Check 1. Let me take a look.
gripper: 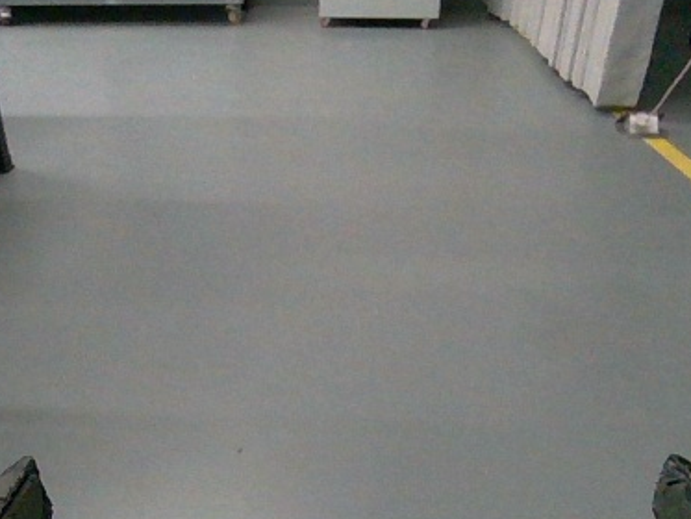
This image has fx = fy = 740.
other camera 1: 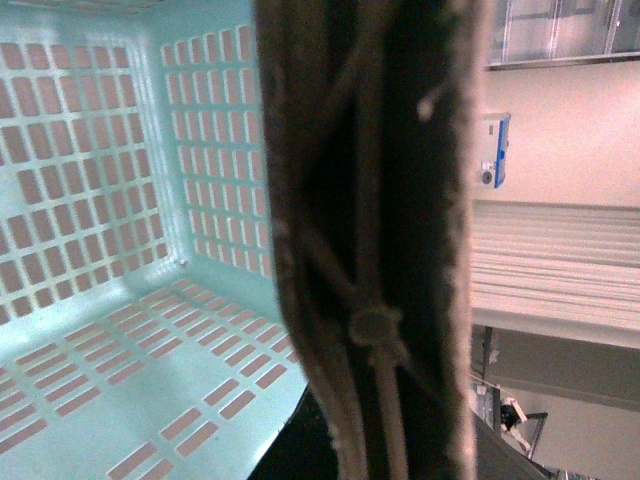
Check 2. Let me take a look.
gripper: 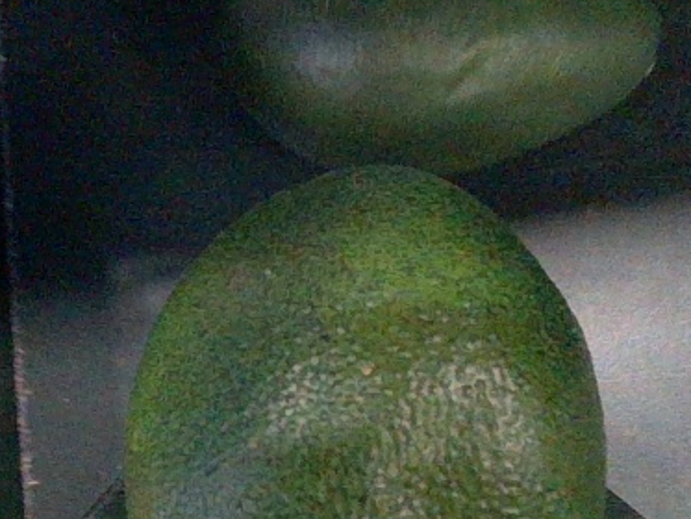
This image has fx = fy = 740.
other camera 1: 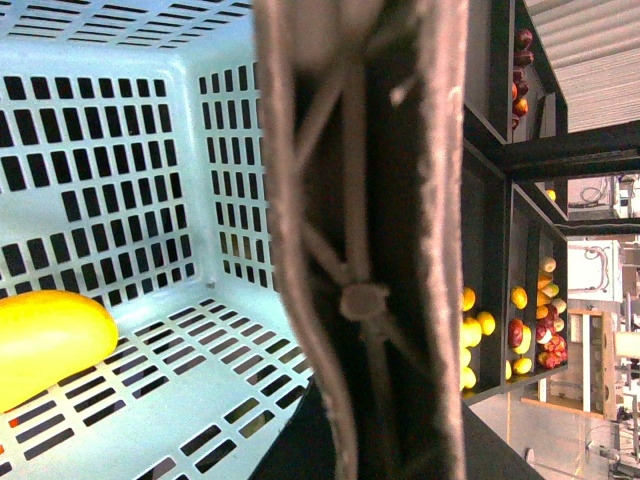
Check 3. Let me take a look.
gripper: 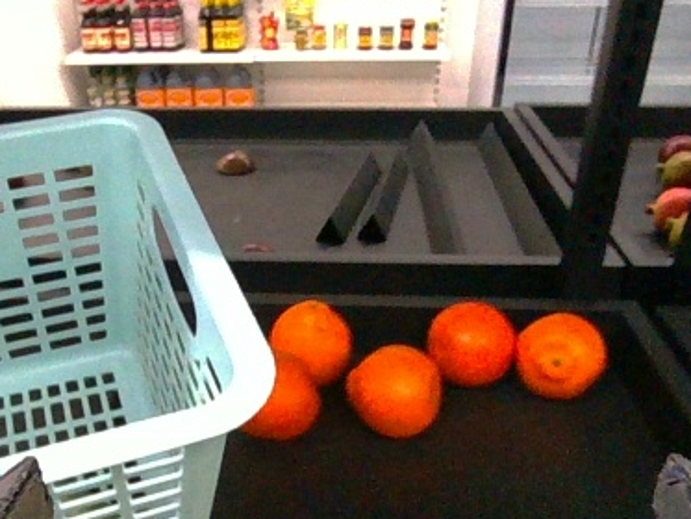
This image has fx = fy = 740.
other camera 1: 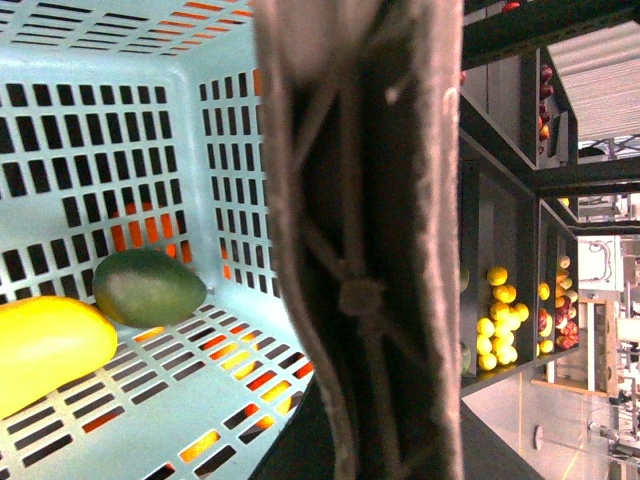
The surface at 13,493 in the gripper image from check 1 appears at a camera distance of 84 mm.
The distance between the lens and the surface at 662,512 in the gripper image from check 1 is 100 mm.
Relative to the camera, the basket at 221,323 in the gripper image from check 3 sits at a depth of 342 mm.
